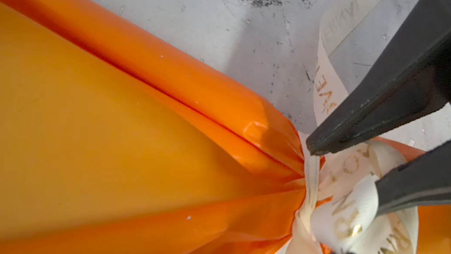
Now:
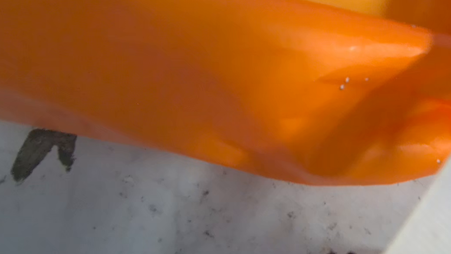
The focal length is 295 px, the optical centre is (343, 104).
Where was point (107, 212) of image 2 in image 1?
out of view
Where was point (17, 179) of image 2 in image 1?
out of view
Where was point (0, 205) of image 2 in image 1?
out of view
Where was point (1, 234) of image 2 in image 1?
out of view
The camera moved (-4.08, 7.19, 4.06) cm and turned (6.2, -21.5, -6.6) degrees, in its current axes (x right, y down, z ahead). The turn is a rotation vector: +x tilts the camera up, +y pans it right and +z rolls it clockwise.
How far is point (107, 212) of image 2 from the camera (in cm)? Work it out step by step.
Match in image 1: out of view, so can't triangulate
Estimated depth ~ 13.2 cm
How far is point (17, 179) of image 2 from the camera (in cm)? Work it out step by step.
Match in image 1: out of view, so can't triangulate
Estimated depth ~ 13.6 cm
